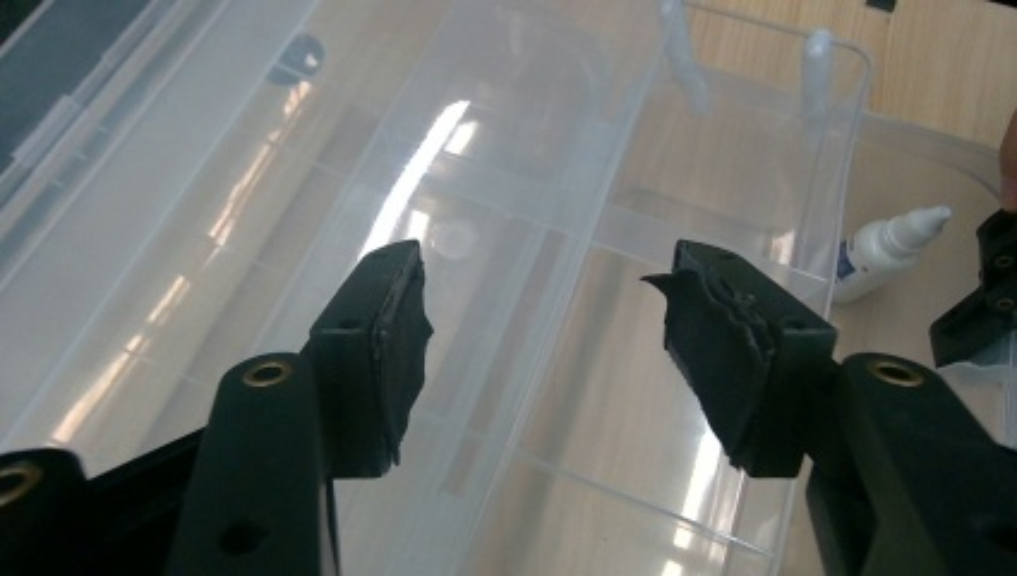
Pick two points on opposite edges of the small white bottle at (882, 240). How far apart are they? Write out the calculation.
True span ≈ 2.8 cm
Endpoints: (872, 224), (902, 270)
Apparent span = sqrt((902 - 872)^2 + (270 - 224)^2) = 55 px
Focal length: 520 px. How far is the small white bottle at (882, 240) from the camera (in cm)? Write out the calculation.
Distance = focal length * true span / apparent span = 520 * 2.8 / 55 = 26.5 cm
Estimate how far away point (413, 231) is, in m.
0.333
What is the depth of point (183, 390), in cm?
29.8
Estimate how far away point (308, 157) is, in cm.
35.3
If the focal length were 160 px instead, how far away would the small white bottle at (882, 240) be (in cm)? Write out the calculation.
Distance = focal length * true span / apparent span = 160 * 2.8 / 55 = 8.1 cm
